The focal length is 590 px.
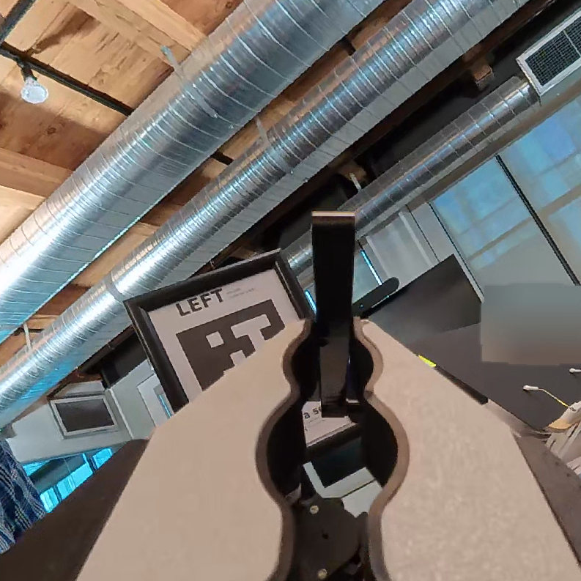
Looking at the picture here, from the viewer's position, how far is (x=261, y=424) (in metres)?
0.095

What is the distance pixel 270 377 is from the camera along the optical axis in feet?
0.354

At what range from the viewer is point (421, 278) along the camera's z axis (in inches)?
157.76

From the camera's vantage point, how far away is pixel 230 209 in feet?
13.221

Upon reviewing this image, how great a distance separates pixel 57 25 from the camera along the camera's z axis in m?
3.215

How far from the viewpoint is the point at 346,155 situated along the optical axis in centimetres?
480.4
